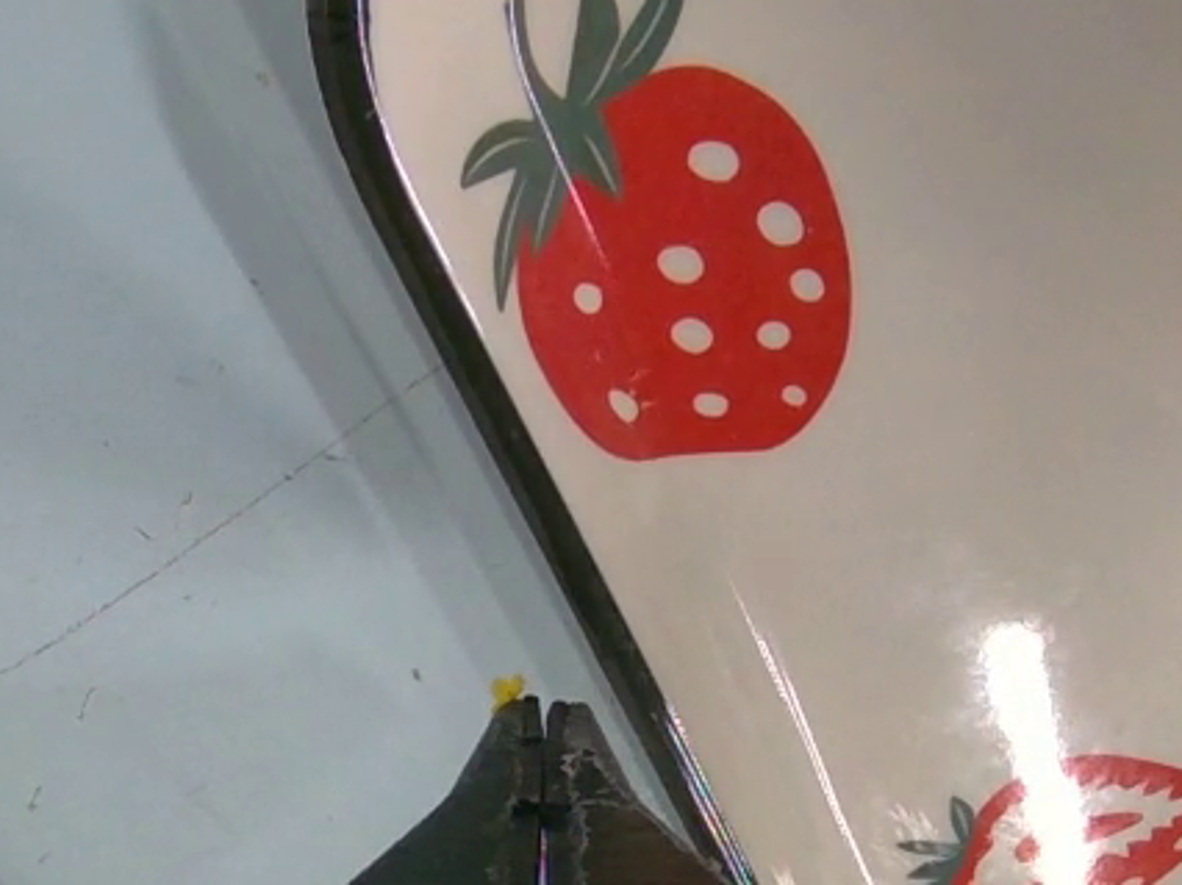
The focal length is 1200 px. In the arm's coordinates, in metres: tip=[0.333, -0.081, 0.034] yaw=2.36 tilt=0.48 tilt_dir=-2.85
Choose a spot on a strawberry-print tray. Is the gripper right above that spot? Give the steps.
Strawberry-print tray: at (955, 239)
Where the gripper would land: (507, 639)
Offset right in the picture ≈ 0.058 m
Offset up in the picture ≈ 0.055 m
Picture right, in the arm's axes = (cos(yaw), sin(yaw)) = (cos(2.36), sin(2.36)) = (-0.710, 0.704)
Picture up, in the arm's axes = (-sin(yaw), cos(yaw)) = (-0.704, -0.710)
Move = offset right × picture right + offset up × picture up = 0.058 × (-0.710, 0.704) + 0.055 × (-0.704, -0.710) = (-0.080, 0.002) m
Target = tip + move = (0.333, -0.081) + (-0.080, 0.002) = (0.253, -0.079) m
Length of the move = √((-0.080)² + 0.002²) = 0.080 m
Lined up (within 0.02 m)? 0.080 ≥ 0.02, so no
